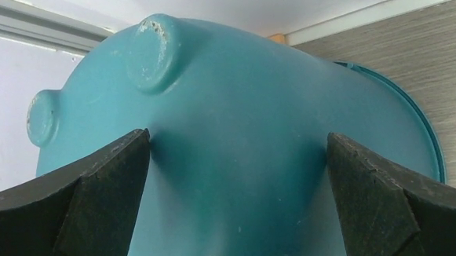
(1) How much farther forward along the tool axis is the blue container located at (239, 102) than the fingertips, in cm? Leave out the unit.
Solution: 0.5
